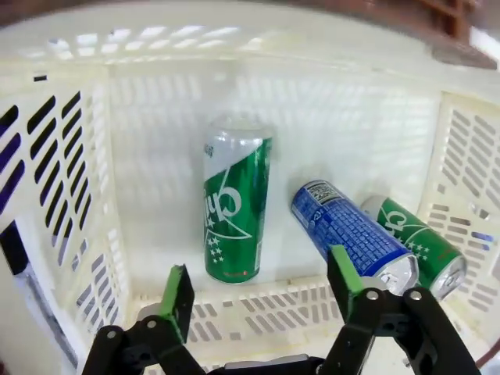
Tip to tip, the green can at pixel (238, 142) measures about 147 mm.
